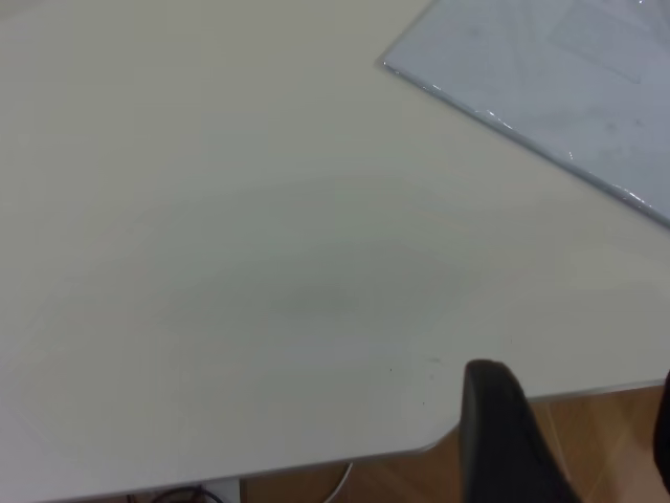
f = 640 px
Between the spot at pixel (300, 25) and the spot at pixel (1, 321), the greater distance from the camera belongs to the spot at pixel (300, 25).
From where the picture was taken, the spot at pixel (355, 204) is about 537 mm away.
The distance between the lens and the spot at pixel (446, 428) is 456 mm.
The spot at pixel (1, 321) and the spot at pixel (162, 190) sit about 159 mm from each other.
